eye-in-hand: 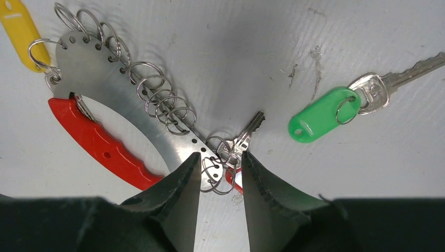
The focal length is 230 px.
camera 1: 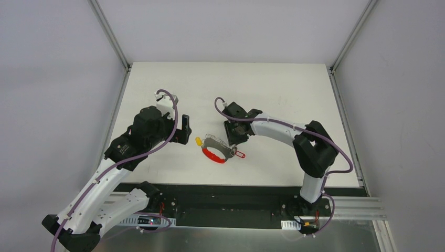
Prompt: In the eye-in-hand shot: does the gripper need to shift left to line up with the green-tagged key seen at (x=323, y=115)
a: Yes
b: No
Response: b: No

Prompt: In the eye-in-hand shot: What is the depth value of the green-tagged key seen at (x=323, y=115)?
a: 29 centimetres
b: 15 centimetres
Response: b: 15 centimetres

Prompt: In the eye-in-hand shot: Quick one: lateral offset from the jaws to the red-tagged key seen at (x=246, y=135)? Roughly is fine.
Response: 2 centimetres right

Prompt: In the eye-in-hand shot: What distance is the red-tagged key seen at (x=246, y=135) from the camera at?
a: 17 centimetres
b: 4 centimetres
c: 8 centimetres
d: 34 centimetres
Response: a: 17 centimetres

